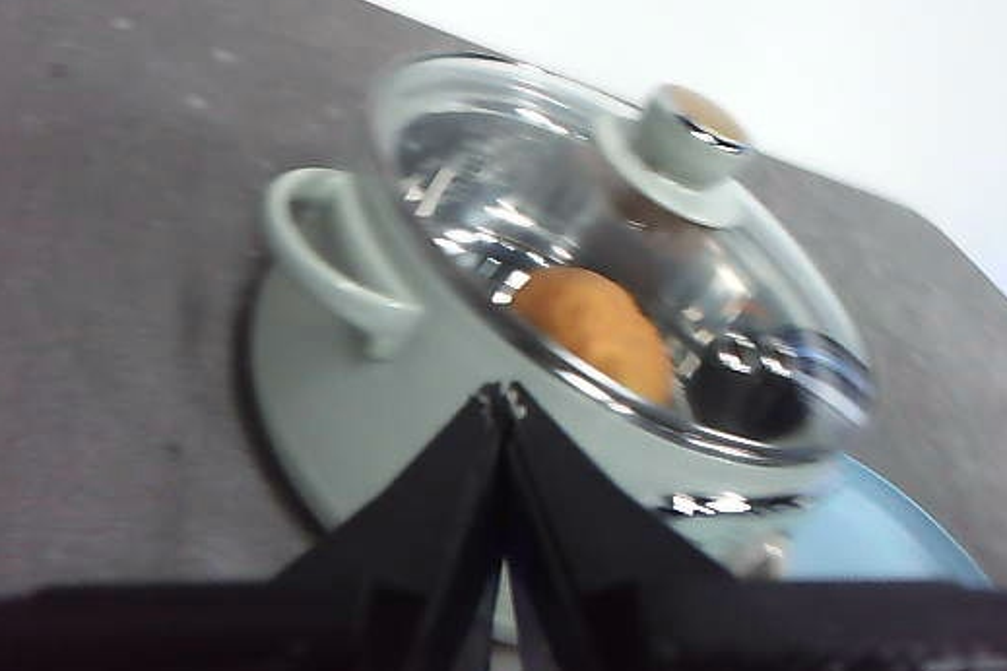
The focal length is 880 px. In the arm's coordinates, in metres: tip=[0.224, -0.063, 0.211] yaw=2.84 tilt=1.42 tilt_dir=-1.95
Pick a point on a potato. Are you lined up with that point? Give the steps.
Potato: at (596, 332)
Going straight down, the gripper lands: below the image
Error right in the image ~ 0.091 m
Error up in the image ~ 0.183 m
Image right, in the arm's axes = (cos(yaw), sin(yaw)) = (cos(2.84), sin(2.84)) = (-0.955, 0.297)
Image up, in the arm's axes = (-sin(yaw), cos(yaw)) = (-0.297, -0.955)
Move = error right * image right + error up * image up = 0.091 * (-0.955, 0.297) + 0.183 * (-0.297, -0.955) = (-0.141, -0.148) m
New position = tip + move = (0.224, -0.063) + (-0.141, -0.148) = (0.083, -0.211) m
Length of the move = sqrt((-0.141)**2 + (-0.148)**2) = 0.204 m
Lined up (within 0.02 m)? 0.204 >= 0.02, so no
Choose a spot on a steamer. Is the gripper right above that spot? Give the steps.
Steamer: at (369, 408)
Going straight down, the gripper lands: below the image
Error right in the image ~ 0.011 m
Error up in the image ~ 0.125 m
Image right, in the arm's axes = (cos(yaw), sin(yaw)) = (cos(2.84), sin(2.84)) = (-0.955, 0.297)
Image up, in the arm's axes = (-sin(yaw), cos(yaw)) = (-0.297, -0.955)
Move = error right * image right + error up * image up = 0.011 * (-0.955, 0.297) + 0.125 * (-0.297, -0.955) = (-0.048, -0.116) m
New position = tip + move = (0.224, -0.063) + (-0.048, -0.116) = (0.176, -0.179) m
Length of the move = sqrt((-0.048)**2 + (-0.116)**2) = 0.126 m
Lined up (within 0.02 m)? 0.126 >= 0.02, so no
